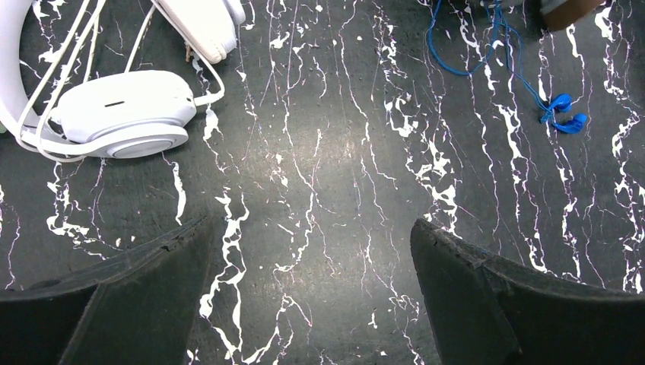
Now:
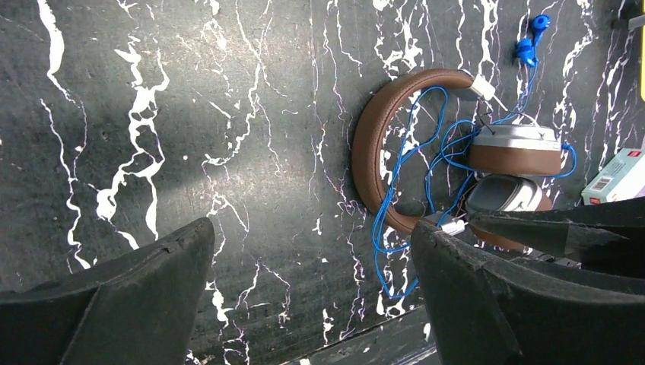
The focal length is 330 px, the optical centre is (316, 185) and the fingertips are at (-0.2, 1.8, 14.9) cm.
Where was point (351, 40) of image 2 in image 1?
[384, 163]
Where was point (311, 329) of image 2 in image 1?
out of view
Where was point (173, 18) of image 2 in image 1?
[252, 171]
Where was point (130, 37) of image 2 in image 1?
[224, 187]
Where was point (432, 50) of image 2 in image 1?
[459, 158]
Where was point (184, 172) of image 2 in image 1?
[260, 279]
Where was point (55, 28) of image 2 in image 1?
[181, 189]
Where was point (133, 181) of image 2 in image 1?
[224, 287]
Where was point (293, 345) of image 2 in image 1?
out of view
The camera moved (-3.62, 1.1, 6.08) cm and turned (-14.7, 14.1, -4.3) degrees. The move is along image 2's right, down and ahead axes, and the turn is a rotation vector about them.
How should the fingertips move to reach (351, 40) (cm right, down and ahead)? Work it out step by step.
In image 1: (384, 163)
Lens distortion: small
Corrected for the turn = (384, 163) rotated by (14.7, -14.1, 4.3) degrees = (308, 78)
Shift in x = 308 - 351 = -43 px
Pixels from centre = 308 - 316 = -8 px
Depth = (focal length · move right - pixels from centre · move ahead) / shift = (330 · (-3.62) - (-8) · 6.08) / (-43) = (-1194.6 - (-48.64)) / (-43) = -1145.96 / (-43) = 26.7 cm
Right of the camera = (x - centre x) · depth / focal length = (351 - 316) · 26.7 / 330 = 2.8 cm
Down from the camera = (y - centre y) · depth / focal length = (40 - 185) · 26.7 / 330 = -11.7 cm
From the fingertips = (right, down, depth) - fingertips = (2.8, -11.7, 26.7) - (-0.2, 1.8, 14.9) = (3.0, -13.5, 11.8) cm
Between the fingers? no
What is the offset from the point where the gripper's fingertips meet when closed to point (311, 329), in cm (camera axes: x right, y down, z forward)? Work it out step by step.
In image 1: out of view, so can't triangulate
Depth by eye ≈ 31.6 cm
Right of the camera = (x - centre x) · depth / focal length = (311 - 316) · 31.6 / 330 = -0.5 cm
Down from the camera = (y - centre y) · depth / focal length = (329 - 185) · 31.6 / 330 = 13.8 cm
From the fingertips = (right, down, depth) - fingertips = (-0.5, 13.8, 31.6) - (-0.2, 1.8, 14.9) = (-0.3, 12.0, 16.7) cm
Between the fingers? no
